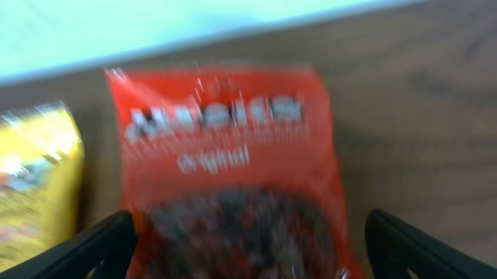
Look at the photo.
The yellow snack packet @ (42,152): lateral and vertical shift needed to align the TCP?
A. right 4.0 inches / up 0.5 inches
B. left 4.0 inches / up 0.5 inches
Answer: B.
Lateral offset, tool tip to the red snack packet @ (234,200)?
Answer: left 0.2 inches
How far past the fingertips, in the pointing direction, is the red snack packet @ (234,200)?
Answer: 0.4 inches
How far from the camera would you say the yellow snack packet @ (42,152) is?
A. 9.0 inches
B. 30.1 inches
C. 16.4 inches
D. 4.9 inches
Answer: D.
